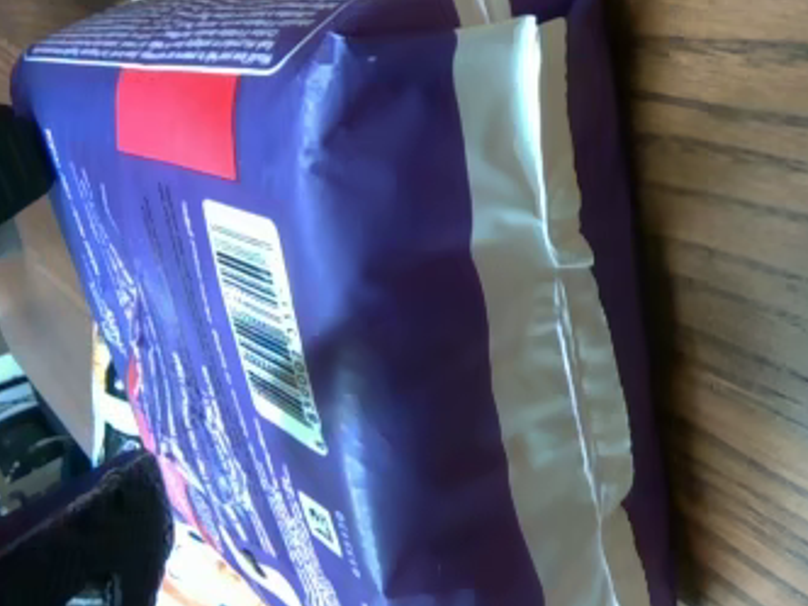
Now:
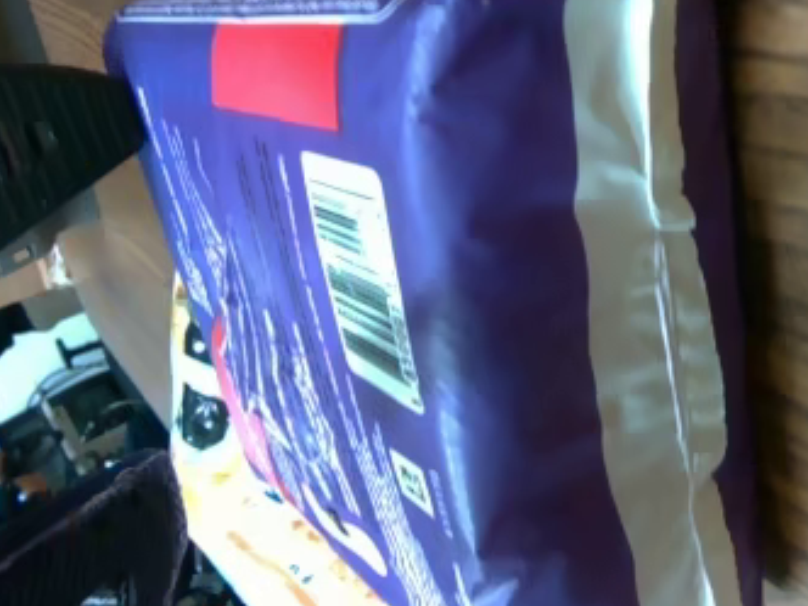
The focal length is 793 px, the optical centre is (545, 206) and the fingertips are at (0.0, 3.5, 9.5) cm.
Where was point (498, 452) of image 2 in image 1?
[402, 491]
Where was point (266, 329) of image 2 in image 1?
[176, 372]
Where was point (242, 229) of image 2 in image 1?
[150, 273]
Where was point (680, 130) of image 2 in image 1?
[575, 172]
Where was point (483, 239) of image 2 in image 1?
[378, 286]
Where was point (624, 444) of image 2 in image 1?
[530, 478]
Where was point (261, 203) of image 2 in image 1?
[167, 247]
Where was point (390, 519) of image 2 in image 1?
[303, 559]
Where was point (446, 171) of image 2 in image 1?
[340, 221]
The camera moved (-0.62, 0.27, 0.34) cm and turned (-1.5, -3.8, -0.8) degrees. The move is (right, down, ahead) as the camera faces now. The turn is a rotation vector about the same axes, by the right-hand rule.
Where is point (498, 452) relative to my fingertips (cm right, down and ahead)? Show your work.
Same point in image 1: (402, 491)
Lens distortion: small
Corrected for the turn = (402, 491) rotated by (1.5, 3.8, 0.8) degrees = (453, 464)
Disparity in x = 453 − 498 = -45 px
Pixels from centre = 453 − 545 = -92 px
Depth = (focal length × move right − pixels from centre × move ahead) ÷ disparity = (793 × (-0.62) − (-92) × 0.34) ÷ (-45) = (-491.66 − (-31.28)) ÷ (-45) = -460.38 ÷ (-45) = 10.2 cm
Right of the camera = (x − centre x) × depth ÷ focal length = (498 − 545) × 10.2 ÷ 793 = -0.6 cm
Down from the camera = (y − centre y) × depth ÷ focal length = (452 − 206) × 10.2 ÷ 793 = 3.2 cm
From the fingertips = (right, down, depth) − fingertips = (-0.6, 3.2, 10.2) − (0.0, 3.5, 9.5) = (-0.6, -0.3, 0.7) cm
Between the fingers? maybe
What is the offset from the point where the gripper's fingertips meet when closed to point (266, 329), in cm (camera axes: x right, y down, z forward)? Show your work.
Same point in image 1: (176, 372)
Lens distortion: small
Corrected for the turn = (176, 372) rotated by (1.5, 3.8, 0.8) degrees = (238, 342)
Disparity in x = 238 − 266 = -28 px
Pixels from centre = 238 − 545 = -307 px
Depth = (focal length × move right − pixels from centre × move ahead) ÷ disparity = (793 × (-0.62) − (-307) × 0.34) ÷ (-28) = (-491.66 − (-104.38)) ÷ (-28) = -387.28 ÷ (-28) = 13.8 cm
Right of the camera = (x − centre x) × depth ÷ focal length = (266 − 545) × 13.8 ÷ 793 = -4.9 cm
Down from the camera = (y − centre y) × depth ÷ focal length = (329 − 206) × 13.8 ÷ 793 = 2.1 cm
From the fingertips = (right, down, depth) − fingertips = (-4.9, 2.1, 13.8) − (0.0, 3.5, 9.5) = (-4.9, -1.4, 4.3) cm
Between the fingers? no
